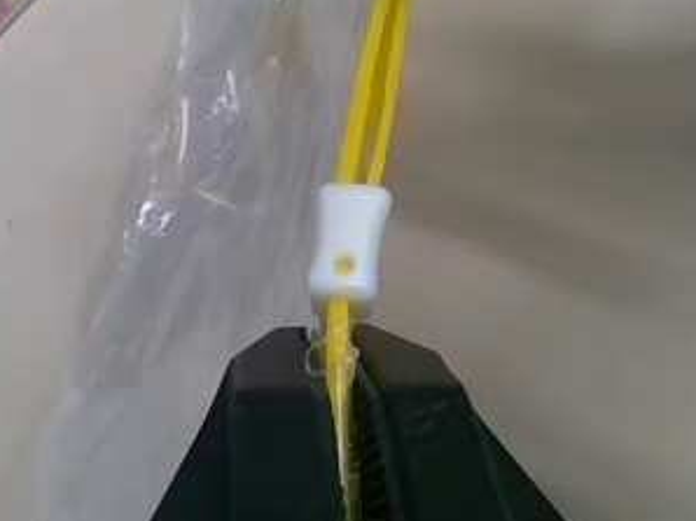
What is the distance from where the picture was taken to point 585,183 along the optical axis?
215 millimetres

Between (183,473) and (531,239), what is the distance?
6.00 inches

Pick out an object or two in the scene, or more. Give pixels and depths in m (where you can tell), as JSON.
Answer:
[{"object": "clear plastic bag", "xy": [211, 160]}, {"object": "white slider", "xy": [351, 237], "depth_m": 0.090}]

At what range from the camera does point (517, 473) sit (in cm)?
7.1

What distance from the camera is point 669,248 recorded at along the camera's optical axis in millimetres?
198

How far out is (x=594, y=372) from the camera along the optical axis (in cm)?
19.0

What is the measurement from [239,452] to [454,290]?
0.146 m

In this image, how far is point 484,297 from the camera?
208 mm

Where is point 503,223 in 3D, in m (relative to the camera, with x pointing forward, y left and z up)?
(0.217, -0.035, 0.008)

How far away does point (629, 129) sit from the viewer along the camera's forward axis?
0.716ft

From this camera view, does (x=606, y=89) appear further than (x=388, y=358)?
Yes

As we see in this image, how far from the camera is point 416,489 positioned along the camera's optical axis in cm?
6.7

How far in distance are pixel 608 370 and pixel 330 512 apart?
0.135m

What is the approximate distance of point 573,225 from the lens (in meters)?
0.210

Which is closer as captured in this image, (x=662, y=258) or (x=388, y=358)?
(x=388, y=358)

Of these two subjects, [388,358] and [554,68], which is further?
[554,68]

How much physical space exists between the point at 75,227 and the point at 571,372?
15.3 centimetres

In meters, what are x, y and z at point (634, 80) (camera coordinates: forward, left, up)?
(0.225, -0.065, 0.041)
